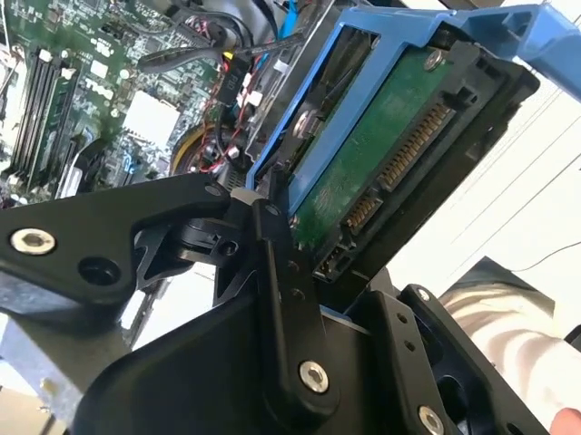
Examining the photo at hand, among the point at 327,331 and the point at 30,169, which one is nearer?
the point at 327,331

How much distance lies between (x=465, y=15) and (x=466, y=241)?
42.9 cm

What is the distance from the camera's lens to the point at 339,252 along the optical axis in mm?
110

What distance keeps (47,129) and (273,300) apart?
365 mm

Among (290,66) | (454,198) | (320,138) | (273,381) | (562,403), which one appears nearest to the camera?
(273,381)

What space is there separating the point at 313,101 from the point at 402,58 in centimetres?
6.6

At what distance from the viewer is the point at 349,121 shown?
0.401 feet

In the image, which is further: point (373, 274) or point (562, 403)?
point (562, 403)

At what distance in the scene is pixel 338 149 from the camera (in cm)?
12.6

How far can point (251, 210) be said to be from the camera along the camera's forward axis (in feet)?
0.37

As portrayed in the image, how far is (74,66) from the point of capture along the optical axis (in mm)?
335

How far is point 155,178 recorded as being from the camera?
39.5cm

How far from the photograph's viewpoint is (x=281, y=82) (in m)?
0.24

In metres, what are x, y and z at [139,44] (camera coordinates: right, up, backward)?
(-0.137, 0.157, -0.326)

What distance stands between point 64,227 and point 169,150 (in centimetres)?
32.6

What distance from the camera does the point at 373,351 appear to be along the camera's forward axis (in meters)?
0.09

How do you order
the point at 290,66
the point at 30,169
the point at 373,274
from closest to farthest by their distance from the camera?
1. the point at 373,274
2. the point at 290,66
3. the point at 30,169

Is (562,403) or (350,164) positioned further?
(562,403)

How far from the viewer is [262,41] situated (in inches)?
13.26

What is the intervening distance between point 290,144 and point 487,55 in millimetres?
103

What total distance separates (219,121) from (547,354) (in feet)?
2.25

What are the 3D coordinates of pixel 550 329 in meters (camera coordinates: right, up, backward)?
(0.611, -0.266, -0.831)

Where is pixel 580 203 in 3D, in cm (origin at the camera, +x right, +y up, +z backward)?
(40.8, 1.8, -49.8)
